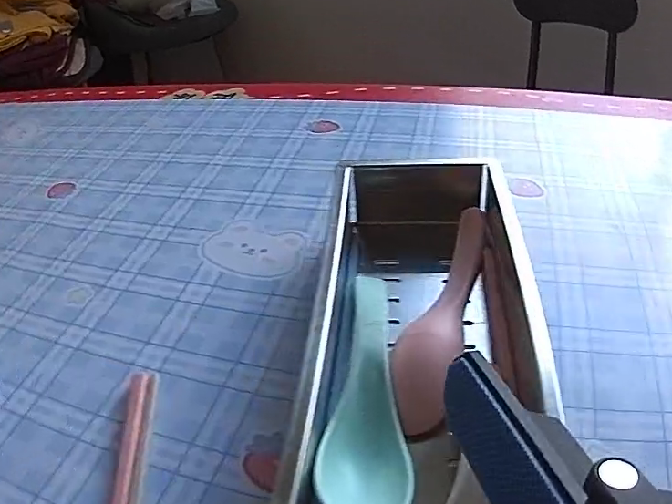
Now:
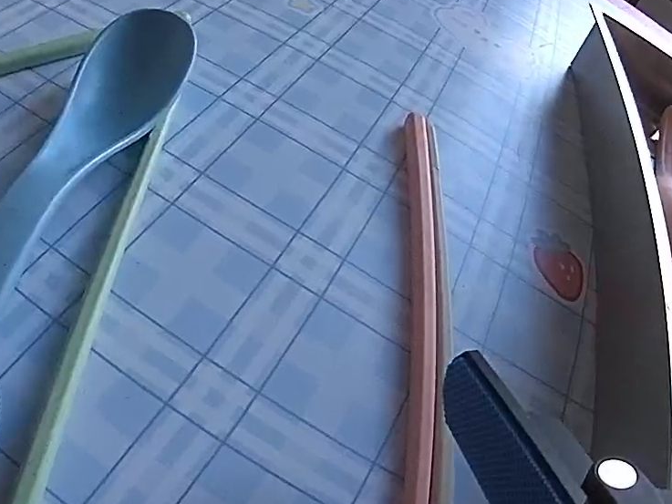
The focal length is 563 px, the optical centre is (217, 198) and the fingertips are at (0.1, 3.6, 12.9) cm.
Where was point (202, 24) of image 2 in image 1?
out of view
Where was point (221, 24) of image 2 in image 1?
[13, 341]
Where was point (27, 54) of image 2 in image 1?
out of view
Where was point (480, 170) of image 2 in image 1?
[202, 399]
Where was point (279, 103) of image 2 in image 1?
[41, 399]
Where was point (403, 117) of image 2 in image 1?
[138, 376]
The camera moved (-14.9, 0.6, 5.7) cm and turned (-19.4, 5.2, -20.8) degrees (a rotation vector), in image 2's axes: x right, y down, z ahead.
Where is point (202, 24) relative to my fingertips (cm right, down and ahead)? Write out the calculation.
Same point in image 1: out of view, so can't triangulate
Depth ≈ 23.2 cm
Right of the camera ≈ -0.6 cm
Down from the camera ≈ -7.5 cm
From the fingertips = (right, down, depth) - fingertips = (-0.6, -7.5, 23.2) - (0.1, 3.6, 12.9) = (-0.7, -11.1, 10.3) cm
Between the fingers? no
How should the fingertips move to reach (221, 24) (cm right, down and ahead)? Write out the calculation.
Same point in image 1: (13, 341)
Lens distortion: too large to triangulate
Depth ≈ 23.4 cm
Right of the camera ≈ 0.2 cm
Down from the camera ≈ -7.5 cm
From the fingertips = (right, down, depth) - fingertips = (0.2, -7.5, 23.4) - (0.1, 3.6, 12.9) = (0.1, -11.1, 10.5) cm
Between the fingers? no
